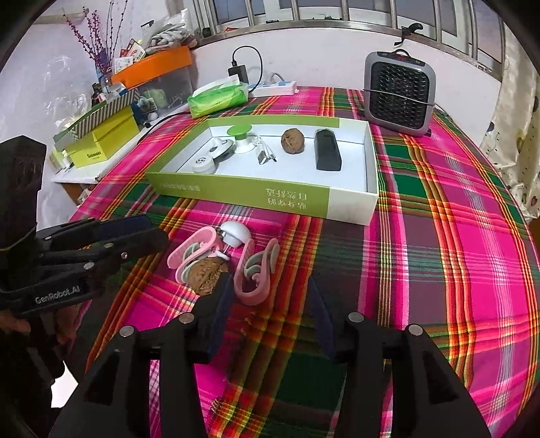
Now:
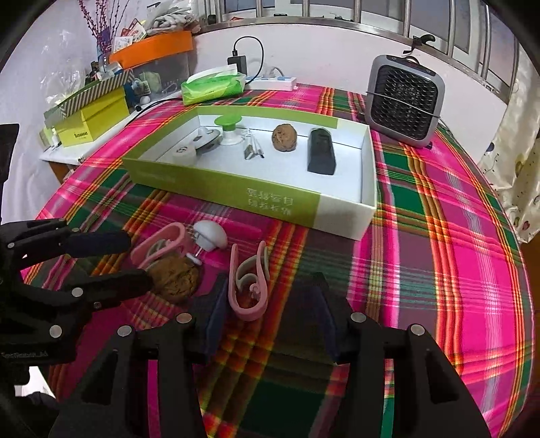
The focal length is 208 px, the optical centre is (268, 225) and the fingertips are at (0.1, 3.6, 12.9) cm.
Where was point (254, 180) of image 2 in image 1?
[270, 181]
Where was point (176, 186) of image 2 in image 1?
[199, 193]
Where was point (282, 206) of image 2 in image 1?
[298, 201]
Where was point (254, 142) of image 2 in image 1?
[266, 148]
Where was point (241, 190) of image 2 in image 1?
[260, 191]
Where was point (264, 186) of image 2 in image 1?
[280, 186]
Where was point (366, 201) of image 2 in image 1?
[371, 191]
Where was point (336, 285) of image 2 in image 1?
[351, 266]
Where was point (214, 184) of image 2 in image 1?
[234, 188]
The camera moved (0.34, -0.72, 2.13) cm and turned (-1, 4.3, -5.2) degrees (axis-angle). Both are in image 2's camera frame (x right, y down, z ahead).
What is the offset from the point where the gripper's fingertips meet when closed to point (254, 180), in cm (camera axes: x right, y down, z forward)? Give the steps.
Same point in image 1: (270, 181)
Lens distortion: small
Corrected for the turn = (270, 181) rotated by (1, -4.3, 5.2) degrees = (259, 177)
Disparity in x = 259 - 254 = 5 px, too small to triangulate
Depth by eye ≈ 13.5 cm
Right of the camera = (x - centre x) * depth / focal length = (254 - 268) * 13.5 / 208 = -0.9 cm
Down from the camera = (y - centre y) * depth / focal length = (180 - 225) * 13.5 / 208 = -2.9 cm
From the fingertips = (right, down, depth) - fingertips = (-0.9, -2.9, 13.5) - (0.1, 3.6, 12.9) = (-1.0, -6.5, 0.6) cm
Is that point where the fingertips would close? no
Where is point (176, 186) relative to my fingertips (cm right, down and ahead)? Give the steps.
Same point in image 1: (199, 193)
Lens distortion: too large to triangulate
Depth by eye ≈ 17.3 cm
Right of the camera ≈ -8.4 cm
Down from the camera ≈ -3.6 cm
From the fingertips = (right, down, depth) - fingertips = (-8.4, -3.6, 17.3) - (0.1, 3.6, 12.9) = (-8.5, -7.2, 4.4) cm
Is that point where the fingertips would close? no
